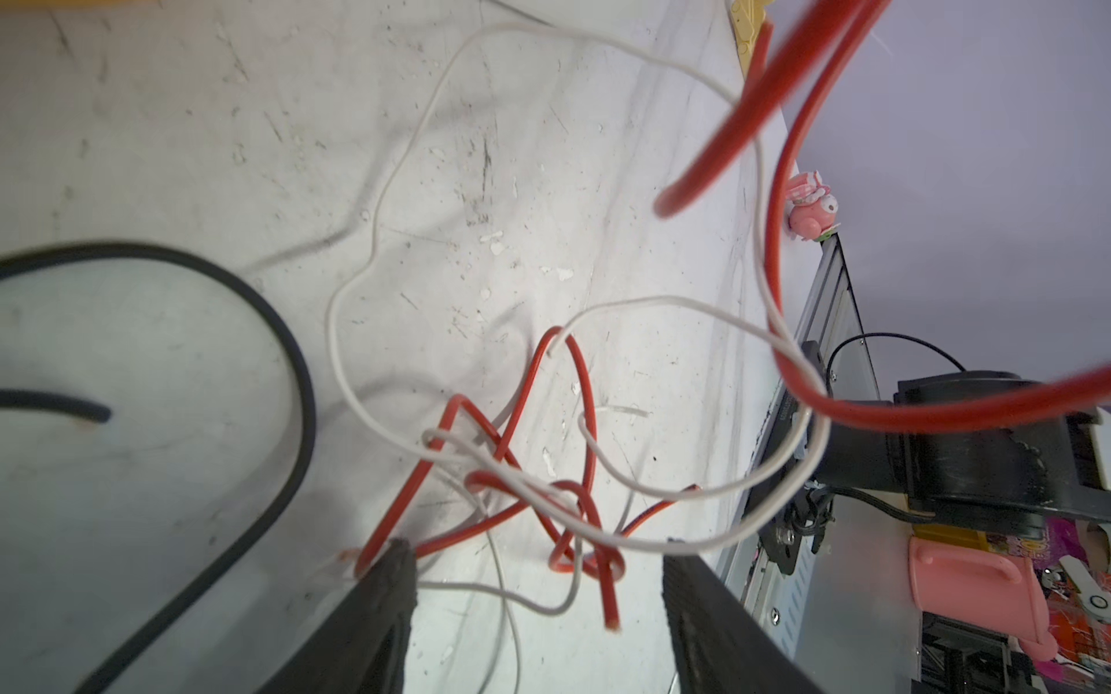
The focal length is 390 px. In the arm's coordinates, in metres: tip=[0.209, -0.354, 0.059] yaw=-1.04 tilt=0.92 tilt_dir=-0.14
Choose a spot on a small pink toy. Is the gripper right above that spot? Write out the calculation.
Small pink toy: at (812, 213)
Going straight down, the gripper lands at: (458, 534)
Gap right in the image ≈ 0.337 m
Gap up in the image ≈ 0.215 m
Image right, in the arm's axes = (cos(yaw), sin(yaw)) = (cos(-1.04), sin(-1.04)) = (0.506, -0.862)
Image up, in the arm's axes = (-sin(yaw), cos(yaw)) = (0.862, 0.506)
Move = gap right * image right + gap up * image up = 0.337 * (0.506, -0.862) + 0.215 * (0.862, 0.506) = (0.356, -0.182) m
Goal = tip + move = (0.209, -0.354) + (0.356, -0.182) = (0.565, -0.536) m
Length of the move = sqrt(0.356^2 + (-0.182)^2) = 0.400 m
Lined up (within 0.02 m)? 0.400 >= 0.02, so no
